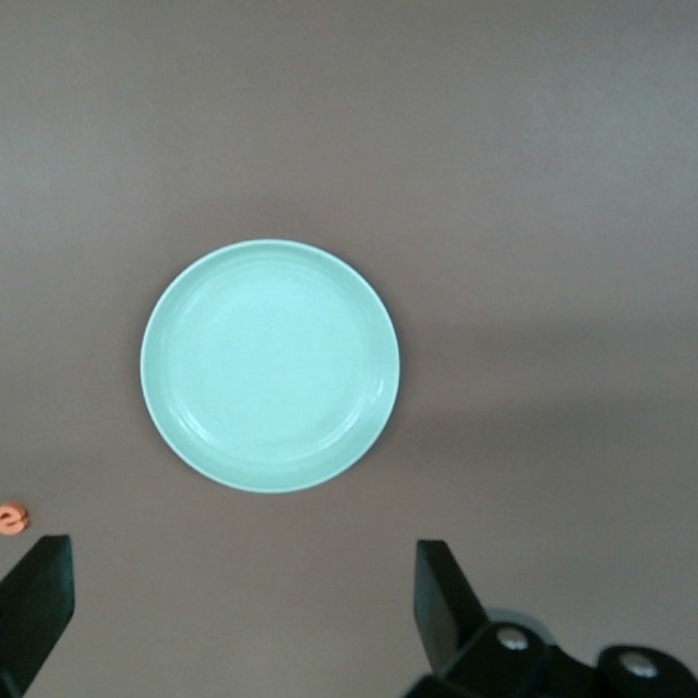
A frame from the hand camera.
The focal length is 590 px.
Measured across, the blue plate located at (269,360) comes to 8 in.
